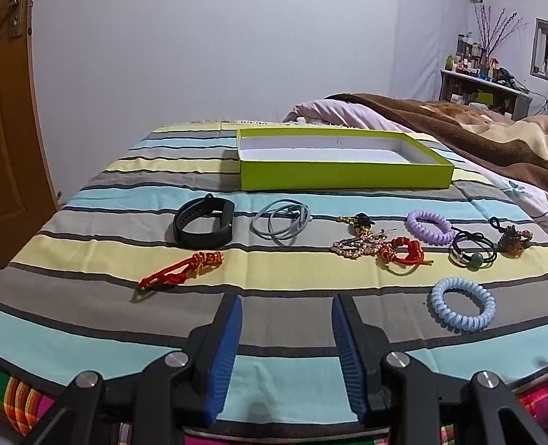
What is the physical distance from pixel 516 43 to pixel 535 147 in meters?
2.129

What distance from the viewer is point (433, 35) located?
72.70 inches

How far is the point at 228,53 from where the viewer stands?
1290 mm

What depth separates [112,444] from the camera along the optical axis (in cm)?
5.7

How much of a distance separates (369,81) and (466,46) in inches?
51.02

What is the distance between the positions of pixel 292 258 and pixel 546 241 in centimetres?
31.0

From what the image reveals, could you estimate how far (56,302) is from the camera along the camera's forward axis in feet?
0.594

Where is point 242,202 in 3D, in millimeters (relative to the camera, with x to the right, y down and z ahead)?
(-32, -20, 317)

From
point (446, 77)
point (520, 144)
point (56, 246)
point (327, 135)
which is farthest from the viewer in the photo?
point (446, 77)

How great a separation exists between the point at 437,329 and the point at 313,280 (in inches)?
3.77

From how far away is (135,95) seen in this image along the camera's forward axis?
1.179 meters

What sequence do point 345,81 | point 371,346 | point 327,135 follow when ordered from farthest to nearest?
point 345,81
point 327,135
point 371,346

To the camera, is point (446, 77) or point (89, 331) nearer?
point (89, 331)

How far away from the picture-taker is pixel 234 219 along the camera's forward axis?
291 millimetres

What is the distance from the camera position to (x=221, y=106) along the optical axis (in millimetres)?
1411

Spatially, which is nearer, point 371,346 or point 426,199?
point 371,346

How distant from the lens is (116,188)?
337 mm

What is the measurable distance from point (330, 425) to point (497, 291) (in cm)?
18.2

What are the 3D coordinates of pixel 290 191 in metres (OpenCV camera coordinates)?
(0.018, -0.034, 0.344)

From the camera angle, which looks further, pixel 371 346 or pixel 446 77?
pixel 446 77

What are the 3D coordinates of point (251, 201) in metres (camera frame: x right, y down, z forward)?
(-0.023, -0.022, 0.320)

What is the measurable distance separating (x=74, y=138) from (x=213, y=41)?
762 millimetres

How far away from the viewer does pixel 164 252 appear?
24.3 cm
